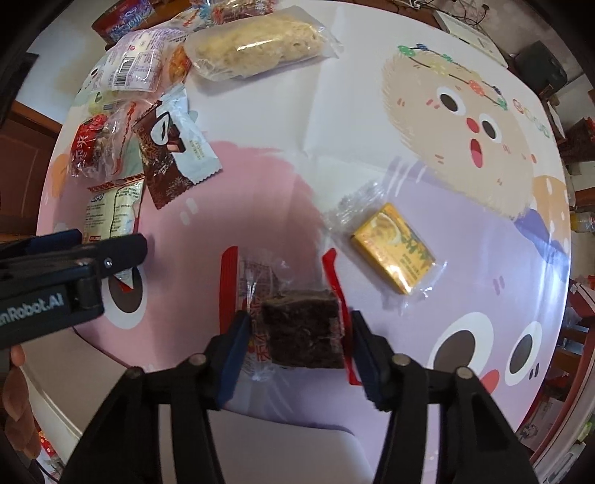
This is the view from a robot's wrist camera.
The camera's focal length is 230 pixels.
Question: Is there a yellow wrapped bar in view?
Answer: Yep

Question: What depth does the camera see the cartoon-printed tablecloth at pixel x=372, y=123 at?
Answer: About 12.1 cm

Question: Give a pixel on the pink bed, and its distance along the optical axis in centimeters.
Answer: No pink bed in this image

